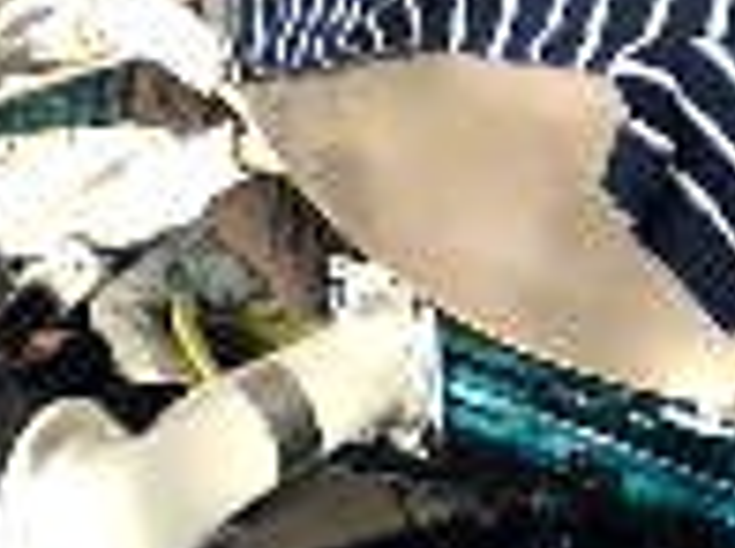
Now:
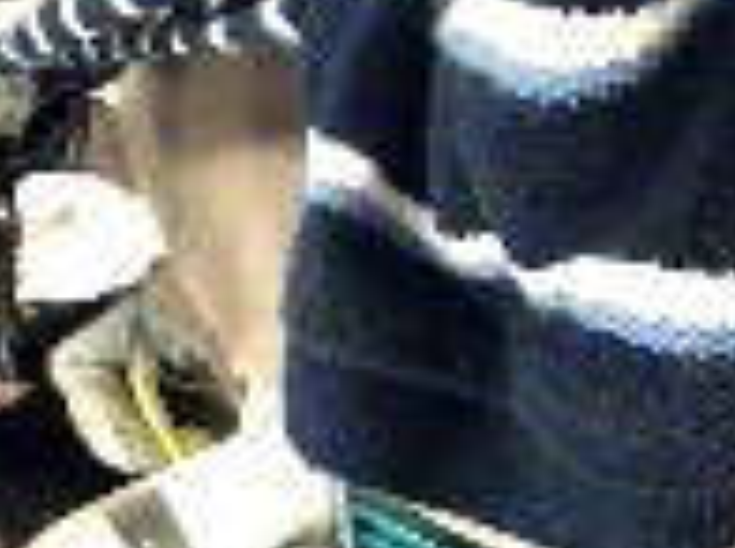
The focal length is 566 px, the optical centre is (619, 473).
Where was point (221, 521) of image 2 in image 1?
[337, 390]
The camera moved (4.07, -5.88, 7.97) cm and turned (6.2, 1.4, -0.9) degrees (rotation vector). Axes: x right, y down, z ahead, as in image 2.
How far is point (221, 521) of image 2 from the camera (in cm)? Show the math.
Match in image 1: (337, 390)
Lens distortion: too large to triangulate
Depth by eye ≈ 34.4 cm
